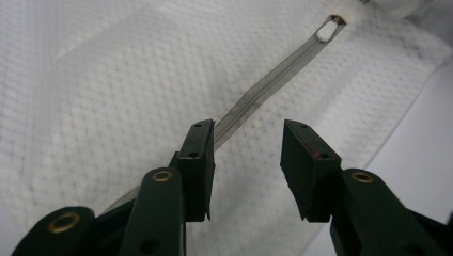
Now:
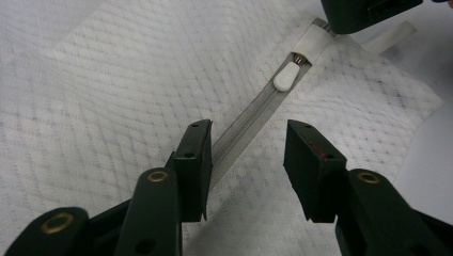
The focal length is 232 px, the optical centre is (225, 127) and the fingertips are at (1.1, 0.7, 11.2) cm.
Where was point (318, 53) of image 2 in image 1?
[352, 15]
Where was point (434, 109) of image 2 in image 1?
[446, 58]
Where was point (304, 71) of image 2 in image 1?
[340, 28]
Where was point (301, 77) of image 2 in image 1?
[338, 32]
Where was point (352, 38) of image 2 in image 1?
[378, 5]
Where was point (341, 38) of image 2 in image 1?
[370, 5]
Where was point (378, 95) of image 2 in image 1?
[399, 49]
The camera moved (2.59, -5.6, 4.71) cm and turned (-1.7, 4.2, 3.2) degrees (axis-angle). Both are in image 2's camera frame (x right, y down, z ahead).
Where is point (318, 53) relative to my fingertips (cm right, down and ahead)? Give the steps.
Same point in image 1: (352, 15)
Lens distortion: small
With the camera's turn undone = (352, 15) rotated by (1.7, -4.2, -3.2) degrees = (326, 4)
Shift in y = 4 − 53 = -49 px
Pixels from centre = 4 − 127 = -123 px
Depth = (focal length × move down − pixels from centre × move ahead) / shift = (232 × (-5.6) − (-123) × 4.71) / (-49) = (-1299.2 − (-579.33)) / (-49) = -719.87 / (-49) = 14.7 cm
Right of the camera = (x − centre x) × depth / focal length = (318 − 225) × 14.7 / 232 = 5.9 cm
Down from the camera = (y − centre y) × depth / focal length = (53 − 127) × 14.7 / 232 = -4.7 cm
Offset = (right, down, depth) − fingertips = (5.9, -4.7, 14.7) − (1.1, 0.7, 11.2) = (4.8, -5.4, 3.5) cm
Between the fingers? no
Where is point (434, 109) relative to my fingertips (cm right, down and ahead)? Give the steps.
Same point in image 1: (446, 58)
Lens distortion: small
With the camera's turn undone = (446, 58) rotated by (1.7, -4.2, -3.2) degrees = (413, 44)
Shift in y = 44 − 109 = -65 px
Pixels from centre = 44 − 127 = -83 px
Depth = (focal length × move down − pixels from centre × move ahead) / shift = (232 × (-5.6) − (-83) × 4.71) / (-65) = (-1299.2 − (-390.93)) / (-65) = -908.27 / (-65) = 14.0 cm
Right of the camera = (x − centre x) × depth / focal length = (434 − 225) × 14.0 / 232 = 12.6 cm
Down from the camera = (y − centre y) × depth / focal length = (109 − 127) × 14.0 / 232 = -1.1 cm
Offset = (right, down, depth) − fingertips = (12.6, -1.1, 14.0) − (1.1, 0.7, 11.2) = (11.5, -1.8, 2.8) cm
Between the fingers? no
